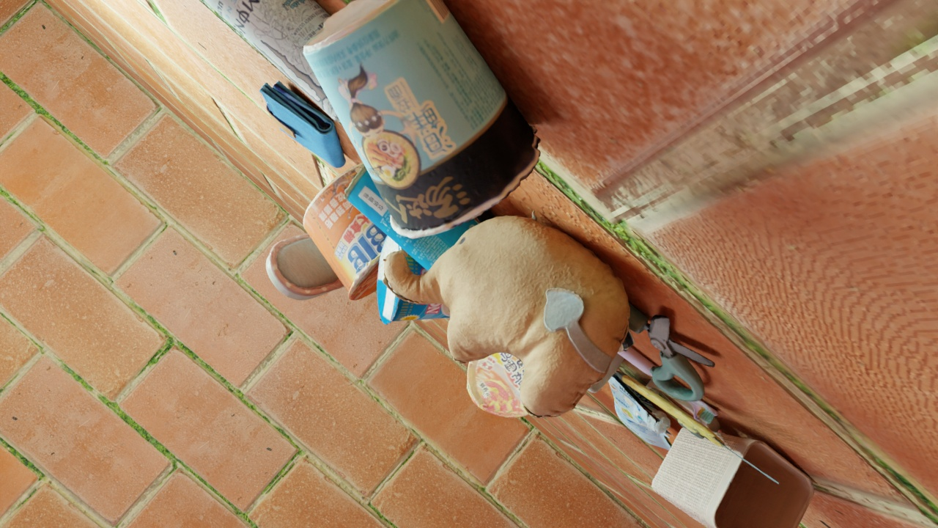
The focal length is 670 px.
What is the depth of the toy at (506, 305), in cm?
56.4
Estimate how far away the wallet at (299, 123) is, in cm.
87.3
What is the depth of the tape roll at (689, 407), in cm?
72.4
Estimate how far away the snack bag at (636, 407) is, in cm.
81.7
